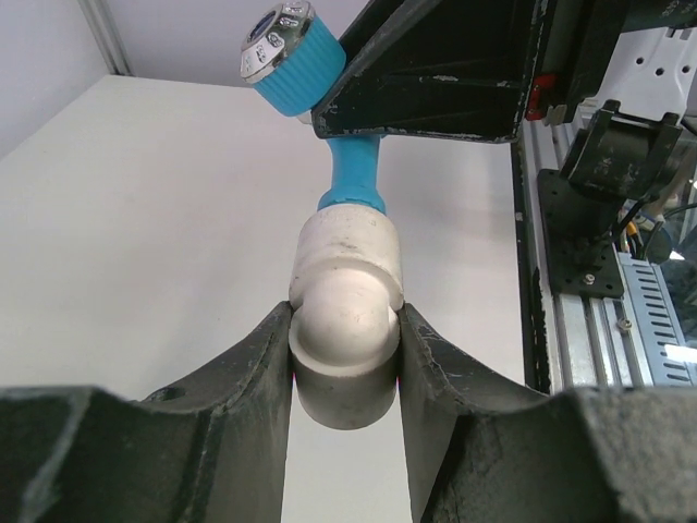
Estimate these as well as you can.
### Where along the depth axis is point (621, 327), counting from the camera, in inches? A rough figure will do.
16 inches.

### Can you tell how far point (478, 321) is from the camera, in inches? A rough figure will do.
16 inches.

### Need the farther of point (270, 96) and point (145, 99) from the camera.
Point (145, 99).

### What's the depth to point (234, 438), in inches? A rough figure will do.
3 inches.

